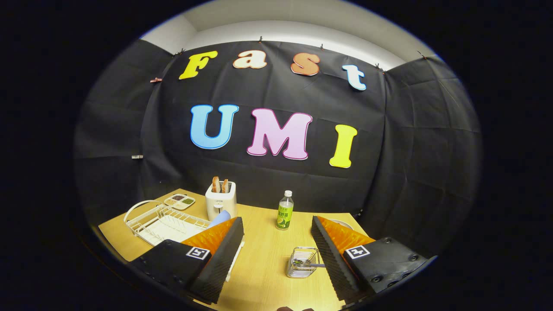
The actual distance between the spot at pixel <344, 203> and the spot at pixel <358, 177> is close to 223 millimeters.
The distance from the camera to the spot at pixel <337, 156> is 820 millimeters.
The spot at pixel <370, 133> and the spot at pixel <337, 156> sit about 327 millimeters from each other.
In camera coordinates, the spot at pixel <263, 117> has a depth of 766 millimeters.
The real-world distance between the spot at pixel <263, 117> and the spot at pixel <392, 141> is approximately 886 millimeters.
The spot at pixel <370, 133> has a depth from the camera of 819 millimeters.
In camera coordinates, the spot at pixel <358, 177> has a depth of 848 millimeters.
